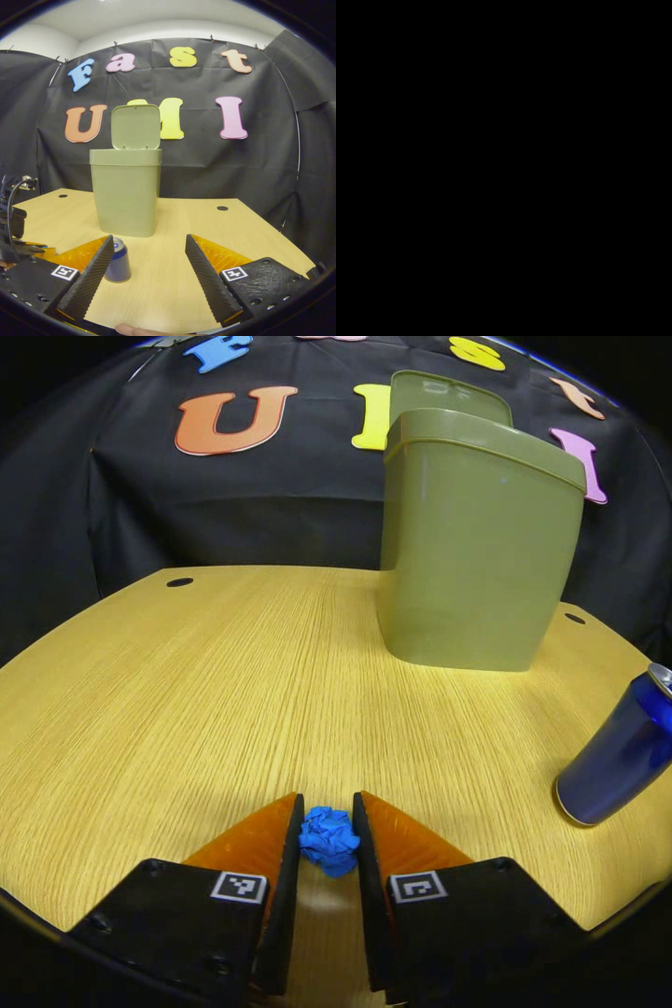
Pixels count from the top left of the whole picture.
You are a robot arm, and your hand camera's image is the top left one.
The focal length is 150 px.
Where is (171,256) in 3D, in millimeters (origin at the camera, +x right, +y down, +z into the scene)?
(17, 264, 328)

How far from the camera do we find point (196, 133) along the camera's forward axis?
2.725 ft

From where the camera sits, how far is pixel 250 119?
735 millimetres

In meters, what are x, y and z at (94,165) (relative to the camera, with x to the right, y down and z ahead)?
(-0.204, -0.011, 0.378)

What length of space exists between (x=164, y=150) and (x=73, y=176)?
0.647 meters

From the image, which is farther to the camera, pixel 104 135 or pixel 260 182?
pixel 104 135

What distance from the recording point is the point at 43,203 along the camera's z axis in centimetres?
55.2

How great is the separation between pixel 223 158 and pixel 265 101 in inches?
21.18

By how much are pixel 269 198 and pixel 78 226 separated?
102.3 centimetres

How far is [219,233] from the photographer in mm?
440

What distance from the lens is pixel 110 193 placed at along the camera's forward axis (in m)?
0.395

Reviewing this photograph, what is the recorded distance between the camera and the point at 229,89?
750mm

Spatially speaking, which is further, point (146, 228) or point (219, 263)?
point (146, 228)

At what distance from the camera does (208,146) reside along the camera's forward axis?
81.7cm

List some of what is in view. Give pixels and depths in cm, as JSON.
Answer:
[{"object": "pop can", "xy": [119, 262], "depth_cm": 20.4}]

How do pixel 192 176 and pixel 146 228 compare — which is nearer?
pixel 146 228

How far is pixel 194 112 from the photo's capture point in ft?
2.716

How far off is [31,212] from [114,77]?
112.1 centimetres
